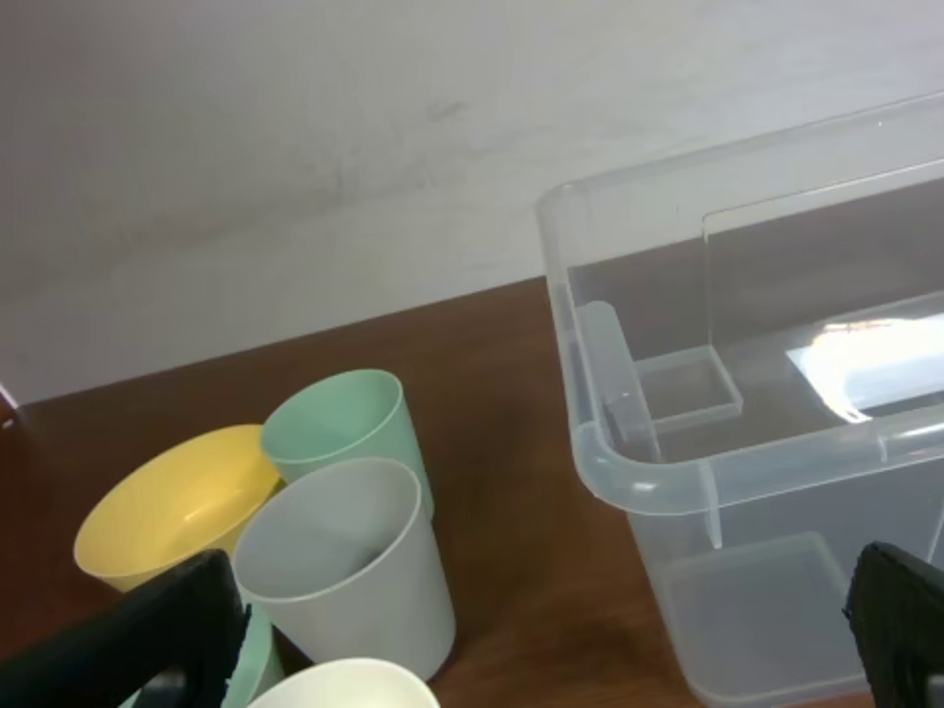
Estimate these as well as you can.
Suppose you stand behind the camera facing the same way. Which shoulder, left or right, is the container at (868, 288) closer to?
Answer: right
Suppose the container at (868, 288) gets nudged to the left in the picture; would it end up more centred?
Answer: yes
